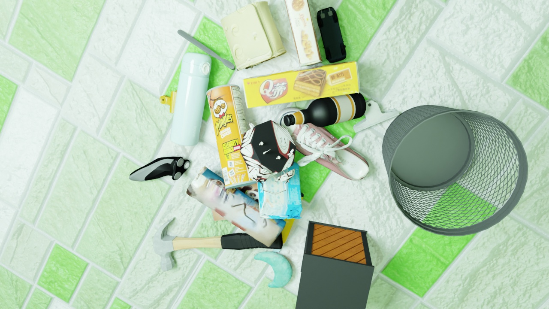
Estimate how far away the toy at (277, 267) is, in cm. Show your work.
Opposite edges: (266, 251), (284, 286)
Actual span parallel to the image plane ≈ 9.8 cm
Apparent span = √((284 − 266)² + (286 − 251)²) = 39 px
Focal length ≈ 390 px
Distance = focal length × actual span / apparent span = 390 × 9.8 / 39 = 98.0 cm
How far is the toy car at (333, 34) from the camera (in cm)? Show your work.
Opposite edges: (325, 8), (338, 61)
Actual span parallel to the image plane ≈ 11.5 cm
Apparent span = √((338 − 325)² + (61 − 8)²) = 55 px
Distance = focal length × actual span / apparent span = 390 × 11.5 / 55 = 81.5 cm
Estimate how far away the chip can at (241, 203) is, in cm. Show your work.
Opposite edges: (193, 179), (277, 236)
Actual span parallel to the image plane ≈ 23.0 cm
Apparent span = √((277 − 193)² + (236 − 179)²) = 102 px
Distance = focal length × actual span / apparent span = 390 × 23.0 / 102 = 87.9 cm
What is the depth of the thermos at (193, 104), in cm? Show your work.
Opposite edges: (198, 53), (183, 145)
Actual span parallel to the image plane ≈ 21.1 cm
Apparent span = √((198 − 183)² + (145 − 53)²) = 93 px
Distance = focal length × actual span / apparent span = 390 × 21.1 / 93 = 88.5 cm
